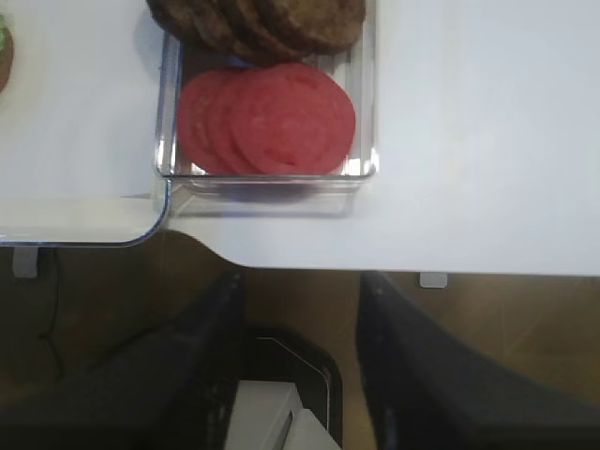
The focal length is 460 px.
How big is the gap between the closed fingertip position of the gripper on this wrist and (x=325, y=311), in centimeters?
100.6

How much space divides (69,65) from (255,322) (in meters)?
0.857

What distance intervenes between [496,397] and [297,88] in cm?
26.0

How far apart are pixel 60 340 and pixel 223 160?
3.540 feet

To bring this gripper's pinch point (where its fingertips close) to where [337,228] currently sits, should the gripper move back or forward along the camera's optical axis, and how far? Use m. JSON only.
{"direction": "forward", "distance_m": 0.186}

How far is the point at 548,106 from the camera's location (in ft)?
1.026

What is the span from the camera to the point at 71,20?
1.131ft

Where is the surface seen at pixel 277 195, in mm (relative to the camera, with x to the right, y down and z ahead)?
(-17, -11, 312)

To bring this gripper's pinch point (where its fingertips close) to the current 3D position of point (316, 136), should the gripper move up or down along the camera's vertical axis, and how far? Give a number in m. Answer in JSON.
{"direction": "up", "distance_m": 0.081}

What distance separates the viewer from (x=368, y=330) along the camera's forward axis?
0.104 meters

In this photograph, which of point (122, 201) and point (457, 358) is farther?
point (122, 201)

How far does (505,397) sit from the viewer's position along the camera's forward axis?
6.1 centimetres

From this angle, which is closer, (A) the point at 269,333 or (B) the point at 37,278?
(A) the point at 269,333

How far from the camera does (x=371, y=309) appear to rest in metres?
0.102

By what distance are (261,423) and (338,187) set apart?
23.22 inches

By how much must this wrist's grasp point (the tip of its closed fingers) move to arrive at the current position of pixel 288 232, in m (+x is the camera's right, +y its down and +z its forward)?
(-0.009, -0.019, 0.188)

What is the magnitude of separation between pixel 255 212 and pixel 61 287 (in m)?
1.045

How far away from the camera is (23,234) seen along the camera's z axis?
0.315 metres

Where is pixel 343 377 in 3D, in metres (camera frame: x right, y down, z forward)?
(0.096, 0.389, 1.075)

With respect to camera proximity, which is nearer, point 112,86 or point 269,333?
point 112,86

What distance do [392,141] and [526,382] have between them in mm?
260

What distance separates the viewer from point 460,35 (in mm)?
327

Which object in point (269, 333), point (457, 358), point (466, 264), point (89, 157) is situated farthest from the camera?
point (269, 333)

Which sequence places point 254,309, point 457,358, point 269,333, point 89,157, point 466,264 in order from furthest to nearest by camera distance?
point 254,309, point 269,333, point 89,157, point 466,264, point 457,358

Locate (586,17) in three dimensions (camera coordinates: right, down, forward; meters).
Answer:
(0.199, -0.136, 0.323)

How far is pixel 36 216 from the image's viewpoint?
317mm

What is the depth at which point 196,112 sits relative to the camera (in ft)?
0.917
